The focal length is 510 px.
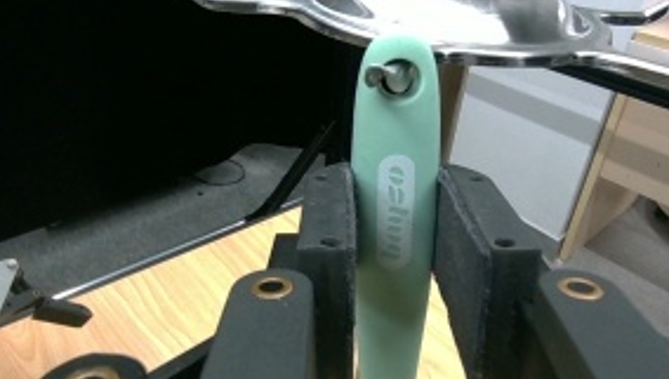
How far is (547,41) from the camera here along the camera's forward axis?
0.11m

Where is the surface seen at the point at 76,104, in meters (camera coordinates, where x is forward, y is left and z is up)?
(1.327, 0.662, 0.219)

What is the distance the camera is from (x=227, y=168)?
1.89 m

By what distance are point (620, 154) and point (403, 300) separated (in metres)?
1.49

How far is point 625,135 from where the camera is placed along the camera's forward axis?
1.35 meters

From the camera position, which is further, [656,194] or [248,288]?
[656,194]

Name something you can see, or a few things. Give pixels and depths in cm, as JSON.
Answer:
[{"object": "hook", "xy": [399, 78], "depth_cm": 9.0}]

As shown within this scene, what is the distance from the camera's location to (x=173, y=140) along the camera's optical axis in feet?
5.17

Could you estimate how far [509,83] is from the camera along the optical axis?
1515mm

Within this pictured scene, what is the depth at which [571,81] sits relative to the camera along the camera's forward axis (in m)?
1.38

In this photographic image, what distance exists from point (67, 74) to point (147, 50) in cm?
21.0

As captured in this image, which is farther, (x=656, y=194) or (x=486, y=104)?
(x=486, y=104)

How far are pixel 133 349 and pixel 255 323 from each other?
511mm

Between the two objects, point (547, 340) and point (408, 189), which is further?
point (408, 189)

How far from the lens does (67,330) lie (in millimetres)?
526

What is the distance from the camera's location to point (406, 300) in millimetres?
117

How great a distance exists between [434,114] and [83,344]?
1.718 feet

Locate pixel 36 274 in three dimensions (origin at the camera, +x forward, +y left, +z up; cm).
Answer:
(137.2, 78.3, -22.2)
